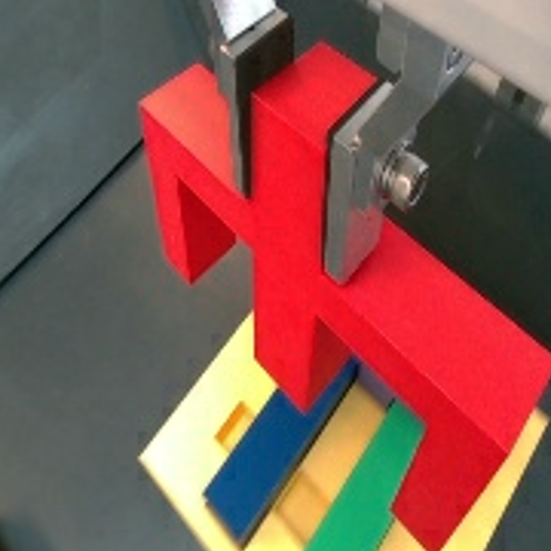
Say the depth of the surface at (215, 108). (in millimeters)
Approximately 187 mm.
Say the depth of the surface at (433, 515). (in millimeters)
Approximately 157 mm.
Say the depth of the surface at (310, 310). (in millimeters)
Approximately 161 mm.
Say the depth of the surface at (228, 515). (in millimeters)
Approximately 326 mm.
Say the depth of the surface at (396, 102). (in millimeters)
Approximately 111 mm.
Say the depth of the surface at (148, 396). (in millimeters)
Approximately 448 mm.
